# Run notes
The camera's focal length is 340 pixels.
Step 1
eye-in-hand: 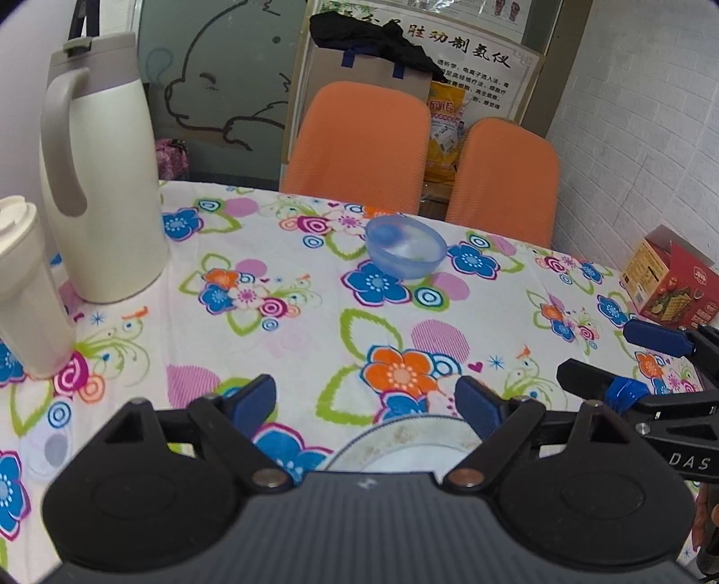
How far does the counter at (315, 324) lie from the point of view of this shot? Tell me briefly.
Maybe 0.317 meters.

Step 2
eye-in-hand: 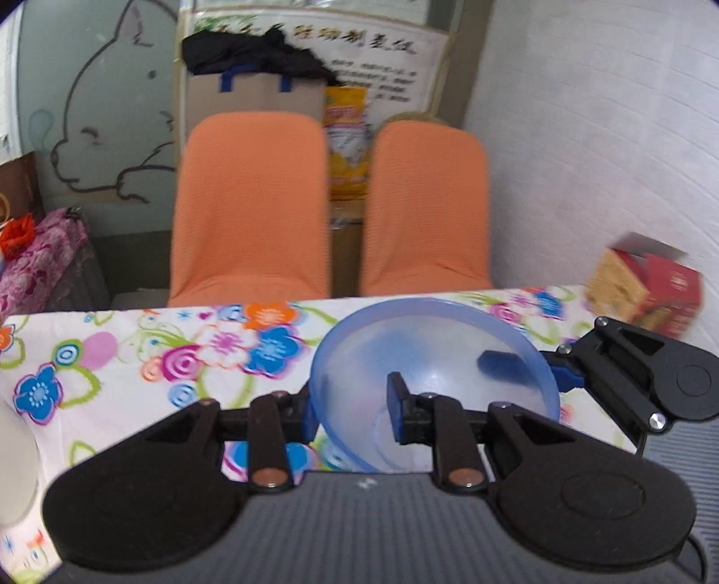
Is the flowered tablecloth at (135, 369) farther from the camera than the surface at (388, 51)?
No.

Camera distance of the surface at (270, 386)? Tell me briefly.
0.304 meters.

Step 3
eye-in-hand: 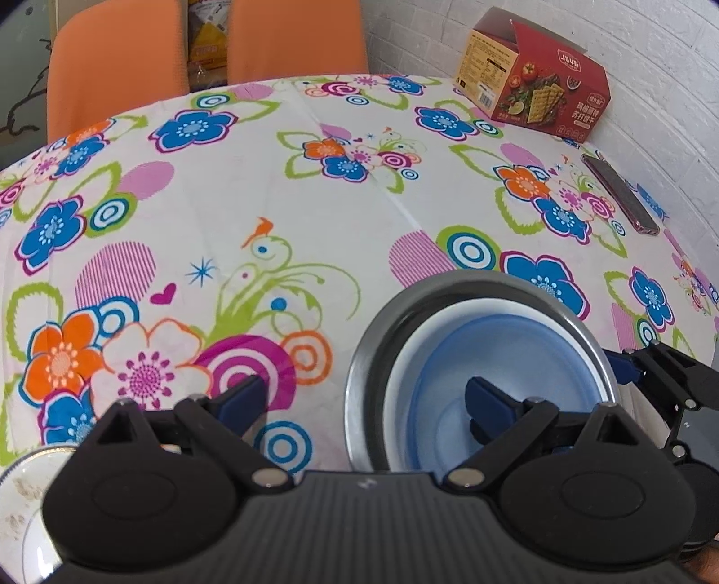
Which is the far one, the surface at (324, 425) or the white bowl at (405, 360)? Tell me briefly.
Looks like the surface at (324, 425).

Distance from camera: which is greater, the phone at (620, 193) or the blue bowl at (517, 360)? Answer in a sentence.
The phone is further.

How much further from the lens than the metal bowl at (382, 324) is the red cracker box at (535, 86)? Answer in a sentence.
The gap is 0.219 meters.

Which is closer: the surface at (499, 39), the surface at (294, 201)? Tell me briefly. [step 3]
Looks like the surface at (294, 201).

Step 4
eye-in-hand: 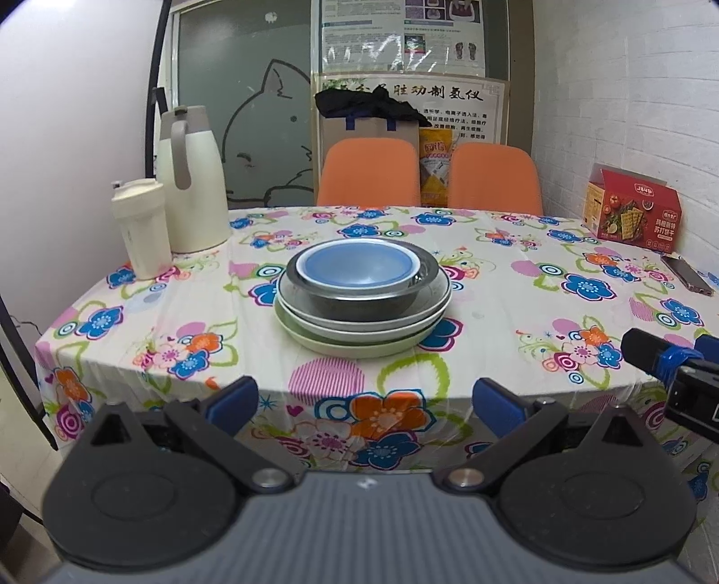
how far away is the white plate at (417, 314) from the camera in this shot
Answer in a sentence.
That's 0.273 meters.

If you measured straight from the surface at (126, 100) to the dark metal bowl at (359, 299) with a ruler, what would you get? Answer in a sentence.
I get 0.771 meters.

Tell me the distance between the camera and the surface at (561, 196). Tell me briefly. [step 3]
Somewhere near 0.320 meters.

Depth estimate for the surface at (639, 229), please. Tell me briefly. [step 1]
About 0.709 meters from the camera.

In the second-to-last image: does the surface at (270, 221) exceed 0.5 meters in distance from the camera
No.

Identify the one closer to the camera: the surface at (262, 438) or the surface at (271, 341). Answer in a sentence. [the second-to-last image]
The surface at (262, 438) is the nearer one.

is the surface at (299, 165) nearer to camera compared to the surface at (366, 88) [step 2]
Yes.

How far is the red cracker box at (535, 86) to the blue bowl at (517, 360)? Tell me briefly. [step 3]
Roughly 0.407 meters.

